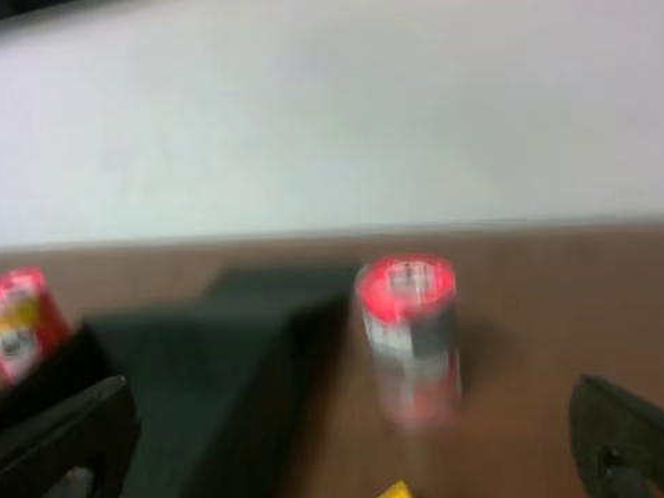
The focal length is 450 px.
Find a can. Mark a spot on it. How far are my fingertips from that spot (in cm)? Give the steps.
Where the fingertips would meet: pixel (345, 411), depth ≈ 9.5 cm
Can: pixel (407, 282), depth ≈ 31.9 cm
Ahead = object depth - fingertip depth = 31.9 - 9.5 = 22.4 cm
Right of the fingertips ≈ 4.4 cm
Down from the fingertips ≈ -0.9 cm
Distance = sqrt(ahead^2 + right^2 + down^2) = sqrt(22.4^2 + 4.4^2 + (-0.9)^2) = 22.8 cm
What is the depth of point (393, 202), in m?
0.640
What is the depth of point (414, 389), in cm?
31.4
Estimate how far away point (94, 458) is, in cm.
8.2
